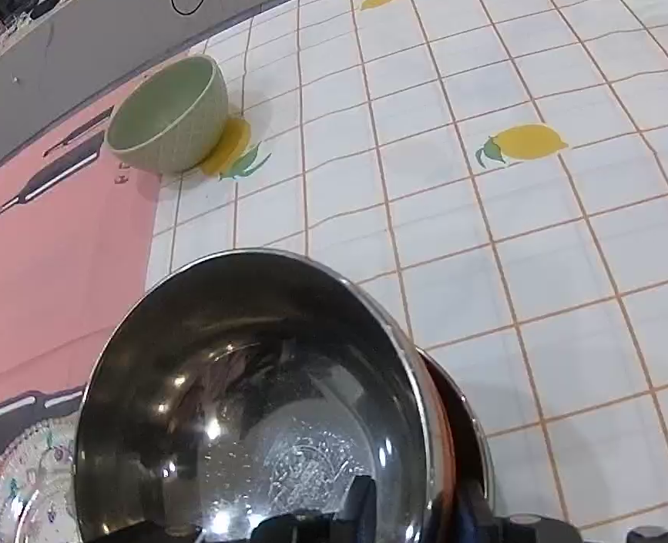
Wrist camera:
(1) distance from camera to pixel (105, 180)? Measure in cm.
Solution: 43.5 cm.
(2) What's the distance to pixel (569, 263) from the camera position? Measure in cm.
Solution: 23.7 cm.
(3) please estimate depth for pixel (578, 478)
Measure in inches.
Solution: 7.4 in.
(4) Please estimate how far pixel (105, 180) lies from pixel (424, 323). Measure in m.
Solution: 0.306 m.
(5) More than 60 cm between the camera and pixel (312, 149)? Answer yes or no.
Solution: No.
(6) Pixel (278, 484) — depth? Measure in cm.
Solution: 16.7 cm.
